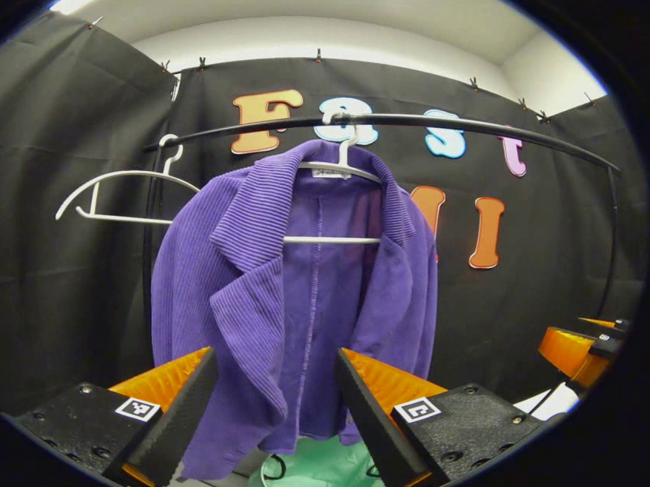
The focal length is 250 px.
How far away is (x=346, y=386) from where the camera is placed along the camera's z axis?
0.12m

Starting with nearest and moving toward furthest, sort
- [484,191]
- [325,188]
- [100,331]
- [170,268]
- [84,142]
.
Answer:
[170,268]
[325,188]
[84,142]
[100,331]
[484,191]

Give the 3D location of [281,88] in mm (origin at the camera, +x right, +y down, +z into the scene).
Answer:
(-142, -709, 799)

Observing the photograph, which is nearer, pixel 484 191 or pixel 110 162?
pixel 110 162

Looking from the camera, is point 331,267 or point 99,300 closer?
point 331,267

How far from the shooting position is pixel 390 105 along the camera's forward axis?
31.57 inches

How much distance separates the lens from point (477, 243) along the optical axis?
790 millimetres

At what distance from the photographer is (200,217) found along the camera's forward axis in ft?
0.69

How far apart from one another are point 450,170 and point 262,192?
808 millimetres

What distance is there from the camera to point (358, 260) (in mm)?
354

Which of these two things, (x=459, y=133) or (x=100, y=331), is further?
(x=459, y=133)

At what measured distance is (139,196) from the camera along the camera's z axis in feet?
2.20

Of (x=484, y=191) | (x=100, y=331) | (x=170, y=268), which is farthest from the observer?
(x=484, y=191)

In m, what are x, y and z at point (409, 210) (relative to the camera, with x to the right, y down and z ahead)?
(0.124, -0.052, 0.343)

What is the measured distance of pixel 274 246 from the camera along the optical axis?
0.724 feet

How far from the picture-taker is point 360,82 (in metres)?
0.81

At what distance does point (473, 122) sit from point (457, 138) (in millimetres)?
691

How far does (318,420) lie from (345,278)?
34.8cm

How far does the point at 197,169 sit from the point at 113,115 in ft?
1.39

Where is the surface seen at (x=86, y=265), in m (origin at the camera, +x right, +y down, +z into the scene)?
(-0.683, 0.085, 0.465)

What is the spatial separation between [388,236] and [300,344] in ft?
0.68

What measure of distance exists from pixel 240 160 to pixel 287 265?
677 mm

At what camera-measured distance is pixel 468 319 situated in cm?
82.3
